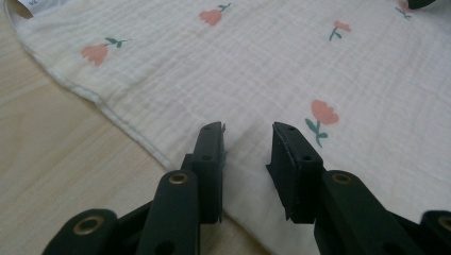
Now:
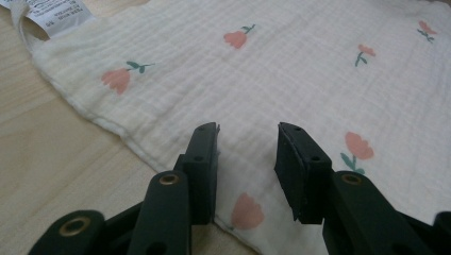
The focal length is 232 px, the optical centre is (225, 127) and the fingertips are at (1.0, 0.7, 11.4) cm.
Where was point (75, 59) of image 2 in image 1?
[56, 35]
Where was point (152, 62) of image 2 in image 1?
[129, 38]
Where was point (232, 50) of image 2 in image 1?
[207, 27]
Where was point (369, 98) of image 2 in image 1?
[339, 69]
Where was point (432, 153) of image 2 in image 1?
[397, 119]
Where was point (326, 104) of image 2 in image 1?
[295, 74]
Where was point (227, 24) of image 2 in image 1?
[204, 4]
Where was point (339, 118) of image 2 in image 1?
[308, 87]
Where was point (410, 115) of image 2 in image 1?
[379, 85]
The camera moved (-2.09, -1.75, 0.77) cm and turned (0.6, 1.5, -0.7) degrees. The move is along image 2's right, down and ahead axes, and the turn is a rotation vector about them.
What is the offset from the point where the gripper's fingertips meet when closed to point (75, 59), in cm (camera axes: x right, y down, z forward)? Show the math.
Match in image 1: (56, 35)
Lens distortion: small
Without the rotation = (56, 35) rotated by (-0.6, -1.5, 0.7) degrees = (48, 34)
Disparity in x = 48 - 75 = -27 px
Pixels from centre = 48 - 225 = -177 px
Depth = (focal length * move right - pixels from centre * move ahead) / disparity = (232 * (-2.09) - (-177) * 0.77) / (-27) = (-484.88 - (-136.29)) / (-27) = -348.59 / (-27) = 12.9 cm
Right of the camera: about -8.5 cm
Down from the camera: about -3.8 cm
Offset = (right, down, depth) - fingertips = (-8.5, -3.8, 12.9) - (1.0, 0.7, 11.4) = (-9.5, -4.5, 1.5) cm
Is that point where the fingertips would close? no
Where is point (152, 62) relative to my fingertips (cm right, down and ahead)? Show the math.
Match in image 1: (129, 38)
Lens distortion: small
Without the rotation = (129, 38) rotated by (-0.6, -1.5, 0.7) degrees = (123, 39)
Disparity in x = 123 - 152 = -29 px
Pixels from centre = 123 - 225 = -102 px
Depth = (focal length * move right - pixels from centre * move ahead) / disparity = (232 * (-2.09) - (-102) * 0.77) / (-29) = (-484.88 - (-78.54)) / (-29) = -406.34 / (-29) = 14.0 cm
Right of the camera = (x - centre x) * depth / focal length = (152 - 225) * 14.0 / 232 = -4.4 cm
Down from the camera = (y - centre y) * depth / focal length = (62 - 127) * 14.0 / 232 = -3.9 cm
Offset = (right, down, depth) - fingertips = (-4.4, -3.9, 14.0) - (1.0, 0.7, 11.4) = (-5.4, -4.6, 2.6) cm
Is that point where the fingertips would close? no
